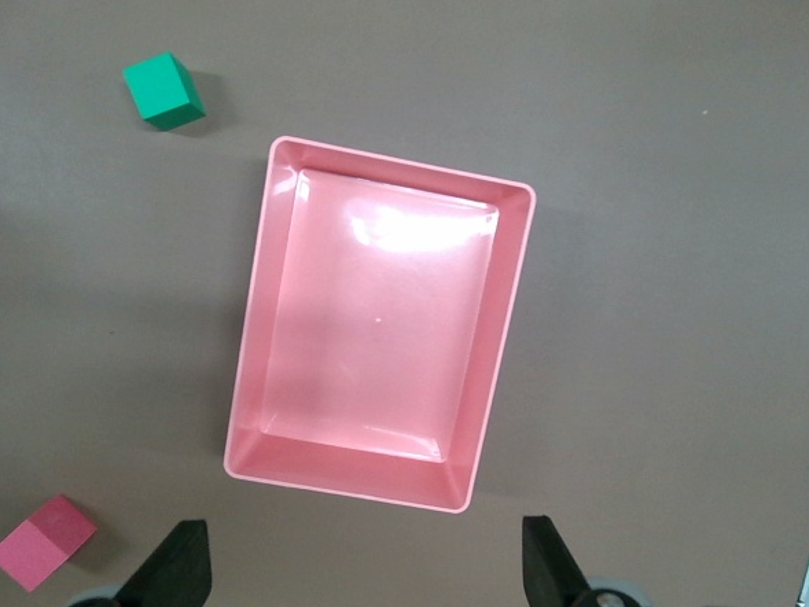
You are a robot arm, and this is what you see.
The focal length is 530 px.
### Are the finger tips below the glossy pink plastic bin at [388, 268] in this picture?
Yes.

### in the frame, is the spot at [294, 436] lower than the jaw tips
No.

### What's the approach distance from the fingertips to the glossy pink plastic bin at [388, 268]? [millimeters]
Something like 428 mm.

